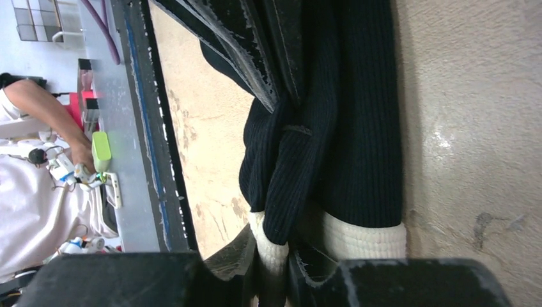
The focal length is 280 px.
<question>lateral offset of the black ribbed fabric located at x=322, y=153 from the end effector's fingertips. Give it in millimeters.</question>
<answer>19 mm to the right</answer>
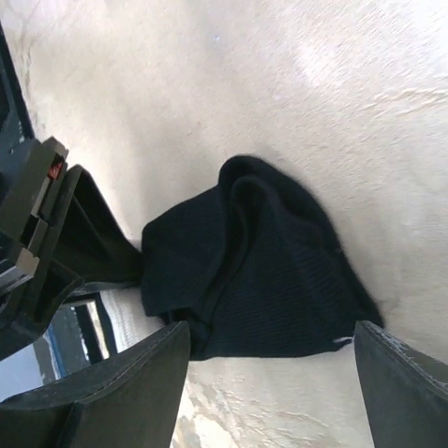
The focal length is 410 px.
<question>lateral offset of the garment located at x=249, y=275 from the end effector's fingertips. Give it in millimeters.</question>
<answer>10 mm to the left</answer>
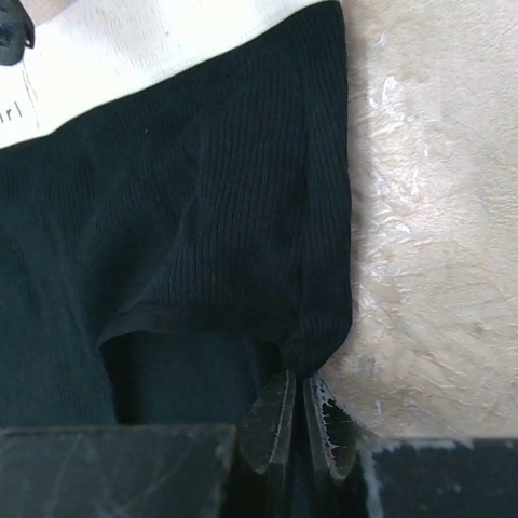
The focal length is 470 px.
<question>lateral offset of the black ribbed fabric located at x=141, y=232 from the end effector's fingertips.
(A) 56 mm to the right (B) 56 mm to the left</question>
<answer>B</answer>
